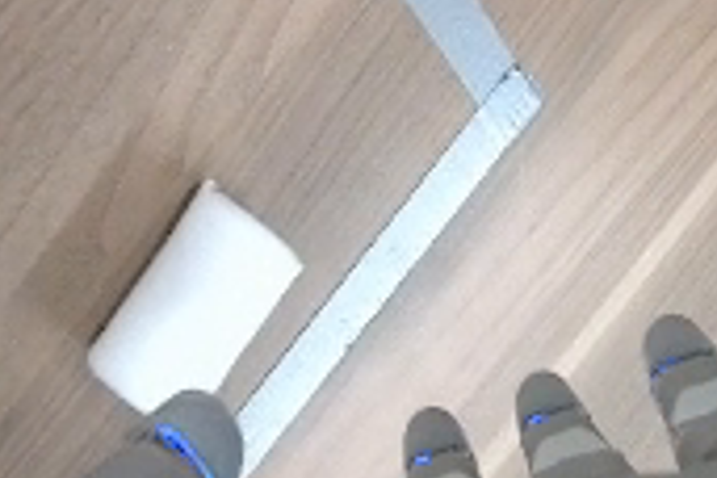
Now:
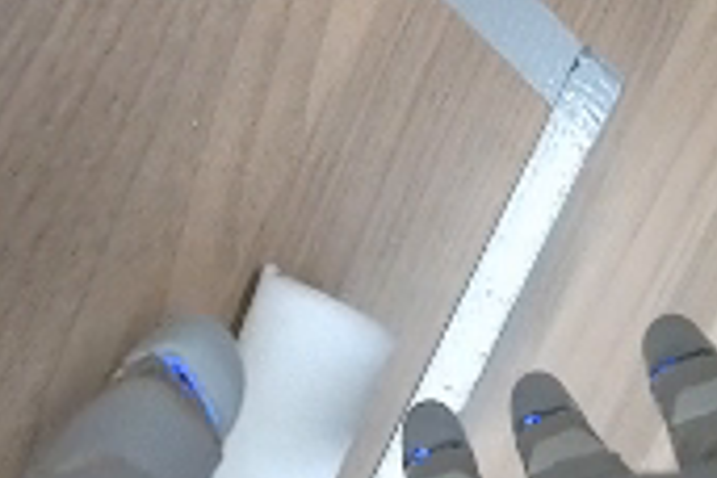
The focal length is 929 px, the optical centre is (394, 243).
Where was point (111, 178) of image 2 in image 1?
[91, 75]
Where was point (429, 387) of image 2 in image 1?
[329, 317]
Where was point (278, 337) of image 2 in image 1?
[205, 241]
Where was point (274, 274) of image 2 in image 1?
[212, 189]
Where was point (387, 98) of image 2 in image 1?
[338, 65]
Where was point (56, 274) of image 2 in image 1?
[30, 144]
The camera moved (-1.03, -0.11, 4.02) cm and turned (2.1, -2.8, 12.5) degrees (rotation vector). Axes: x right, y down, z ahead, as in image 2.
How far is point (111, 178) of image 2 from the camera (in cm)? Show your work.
Match in image 1: (91, 75)
Lens distortion: small, but non-square pixels can throw off triangulation
Estimated depth ~ 19.2 cm
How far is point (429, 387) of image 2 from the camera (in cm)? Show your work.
Match in image 1: (329, 317)
Lens distortion: small, but non-square pixels can throw off triangulation
Estimated depth ~ 24.7 cm
